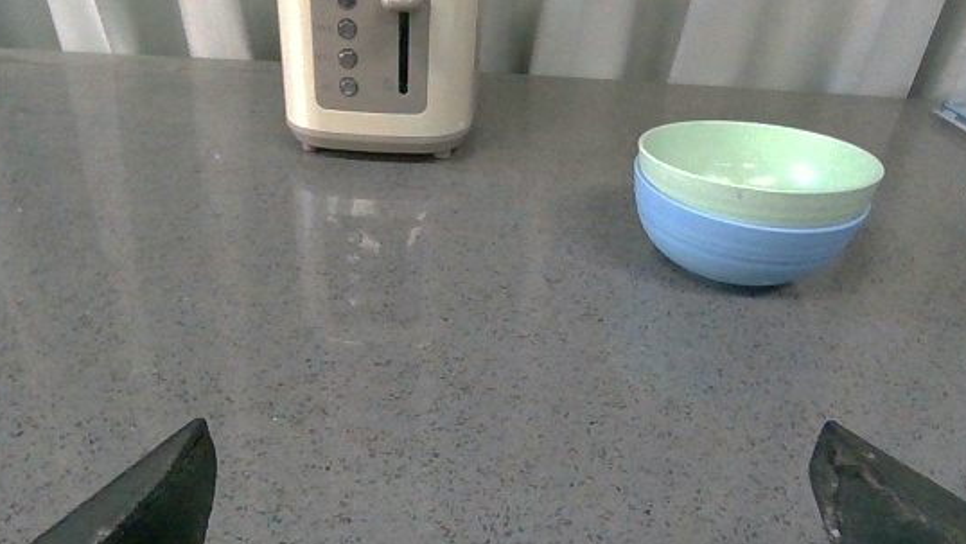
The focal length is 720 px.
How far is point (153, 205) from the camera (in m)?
0.494
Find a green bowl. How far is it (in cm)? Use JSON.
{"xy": [737, 169], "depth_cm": 47.1}
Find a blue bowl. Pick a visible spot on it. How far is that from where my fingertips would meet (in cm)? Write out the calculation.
Where the fingertips would meet: pixel (502, 447), depth ≈ 10.2 cm
Blue bowl: pixel (724, 250), depth ≈ 38.4 cm
Ahead = object depth - fingertip depth = 38.4 - 10.2 = 28.2 cm
Right of the fingertips ≈ 14.4 cm
Down from the fingertips ≈ -4.6 cm
Straight-line distance = sqrt(ahead^2 + right^2 + down^2) = sqrt(28.2^2 + 14.4^2 + (-4.6)^2) = 32.0 cm
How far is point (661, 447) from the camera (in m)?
0.307
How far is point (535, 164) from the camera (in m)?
0.576
